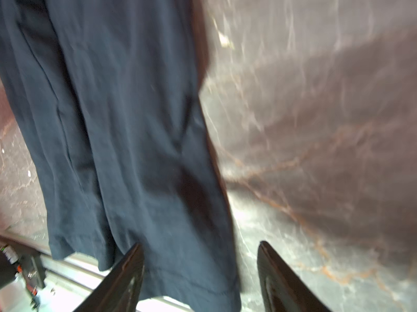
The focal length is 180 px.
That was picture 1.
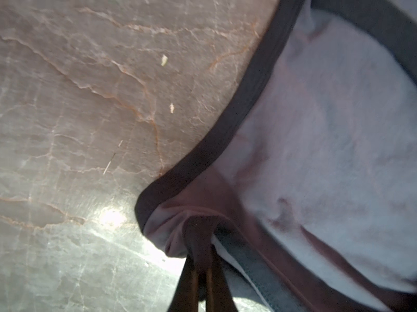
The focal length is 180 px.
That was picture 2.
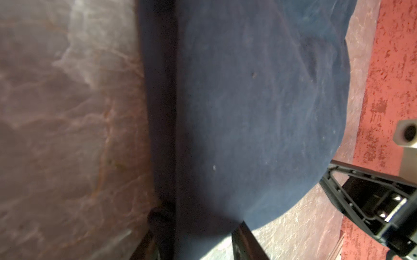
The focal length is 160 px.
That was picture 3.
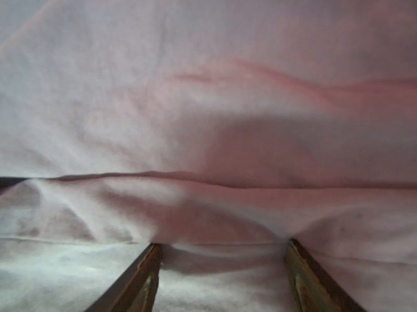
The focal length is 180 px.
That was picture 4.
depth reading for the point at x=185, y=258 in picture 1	139 mm
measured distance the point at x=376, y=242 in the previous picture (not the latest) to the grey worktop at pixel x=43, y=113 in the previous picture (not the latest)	789 mm
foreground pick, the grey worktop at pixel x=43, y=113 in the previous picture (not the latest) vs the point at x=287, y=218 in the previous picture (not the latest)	the grey worktop at pixel x=43, y=113 in the previous picture (not the latest)
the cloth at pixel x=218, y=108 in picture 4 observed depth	93 mm
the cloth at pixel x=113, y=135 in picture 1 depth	143 mm
